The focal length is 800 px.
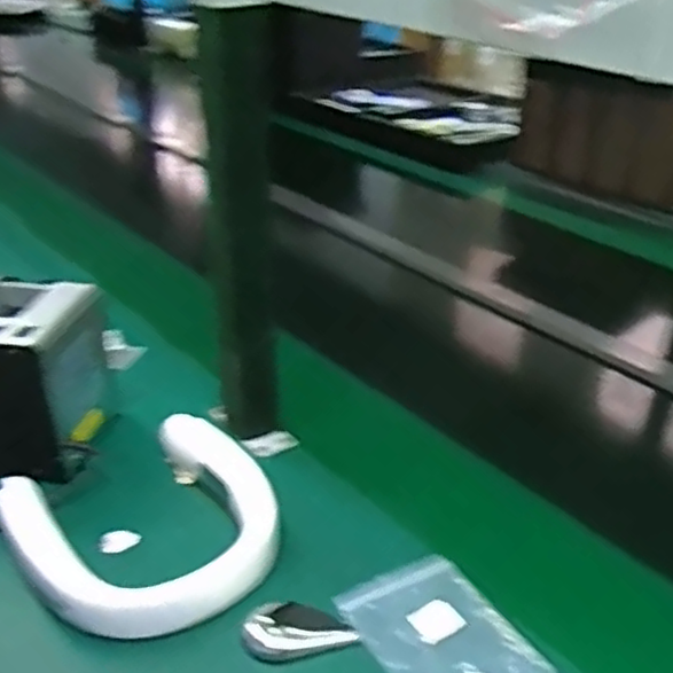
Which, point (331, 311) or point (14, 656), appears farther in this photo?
point (331, 311)

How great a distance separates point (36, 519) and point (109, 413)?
0.632ft

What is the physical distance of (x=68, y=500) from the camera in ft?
2.365

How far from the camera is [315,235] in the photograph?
2121mm

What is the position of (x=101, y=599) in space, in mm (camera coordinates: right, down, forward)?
(-172, 192, 574)

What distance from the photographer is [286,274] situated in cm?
218.7

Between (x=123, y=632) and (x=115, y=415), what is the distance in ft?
0.900

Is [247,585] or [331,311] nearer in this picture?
[247,585]

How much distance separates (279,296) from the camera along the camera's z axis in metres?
2.243

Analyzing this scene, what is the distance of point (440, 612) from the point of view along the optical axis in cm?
59.5

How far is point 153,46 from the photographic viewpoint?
2.655m

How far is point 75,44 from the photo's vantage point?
8.515 ft

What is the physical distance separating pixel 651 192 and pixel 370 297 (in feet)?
3.517

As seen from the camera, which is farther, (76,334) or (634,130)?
(634,130)

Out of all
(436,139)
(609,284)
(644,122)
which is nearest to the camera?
(644,122)

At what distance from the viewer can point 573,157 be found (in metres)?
1.536

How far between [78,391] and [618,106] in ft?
3.722

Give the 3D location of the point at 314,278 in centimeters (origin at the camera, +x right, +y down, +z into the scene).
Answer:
(-6.1, -16.3, 225.2)

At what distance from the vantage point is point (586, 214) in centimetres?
153.6

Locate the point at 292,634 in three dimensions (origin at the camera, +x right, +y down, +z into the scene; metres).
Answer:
(-0.033, 0.223, 0.583)

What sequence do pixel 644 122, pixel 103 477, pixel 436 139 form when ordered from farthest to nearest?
pixel 436 139 > pixel 644 122 > pixel 103 477

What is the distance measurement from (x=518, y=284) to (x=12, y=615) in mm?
1297

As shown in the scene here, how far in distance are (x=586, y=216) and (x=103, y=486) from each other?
112.3cm
